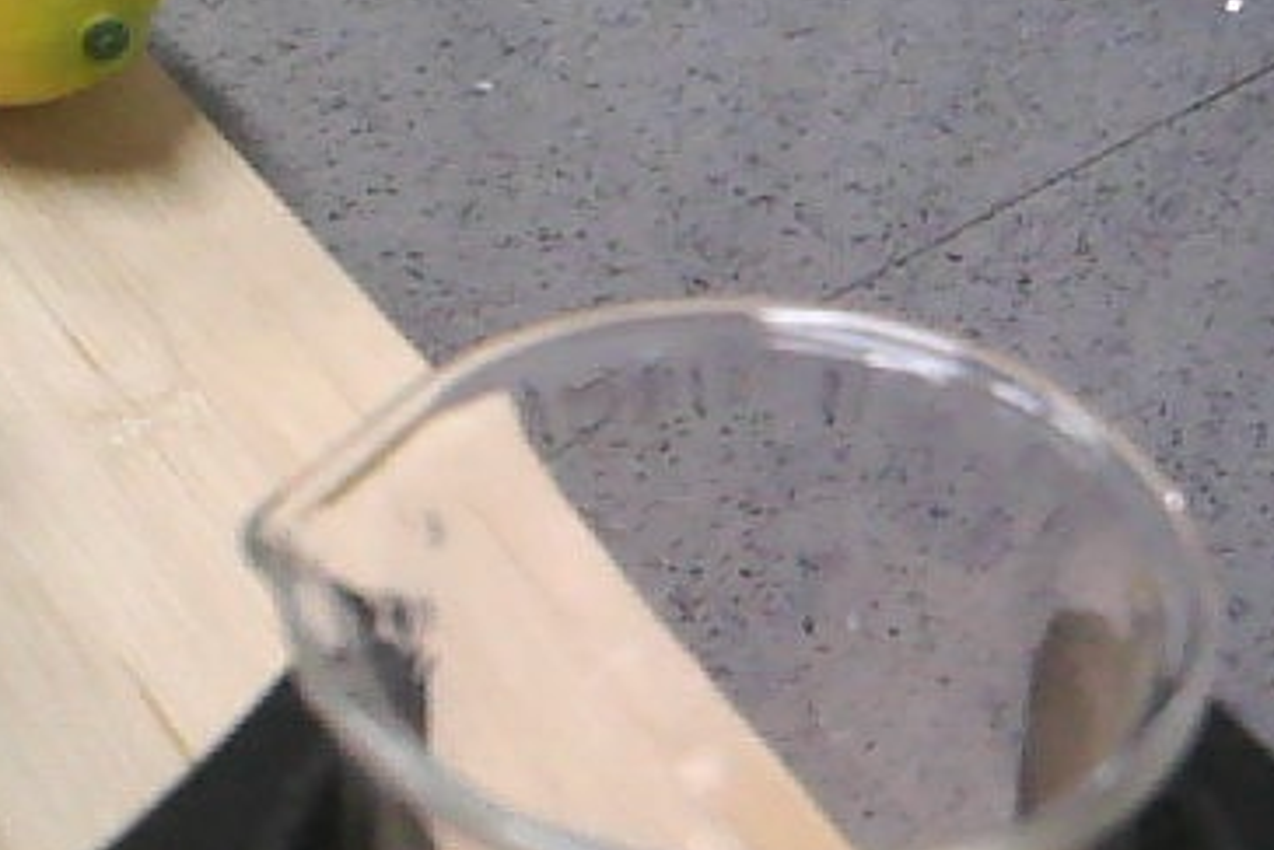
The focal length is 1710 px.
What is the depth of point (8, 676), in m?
0.25
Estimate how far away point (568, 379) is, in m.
0.11
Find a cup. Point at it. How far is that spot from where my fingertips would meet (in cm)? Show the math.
Where the fingertips would meet: pixel (760, 735), depth: about 11.7 cm
Cup: pixel (750, 641), depth: about 11.3 cm
Ahead = object depth - fingertip depth = 11.3 - 11.7 = -0.4 cm
Right of the fingertips: about -0.1 cm
Down from the fingertips: about -0.7 cm
Total distance = sqrt(ahead^2 + right^2 + down^2) = sqrt((-0.4)^2 + (-0.1)^2 + (-0.7)^2) = 0.8 cm
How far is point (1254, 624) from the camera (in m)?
0.33
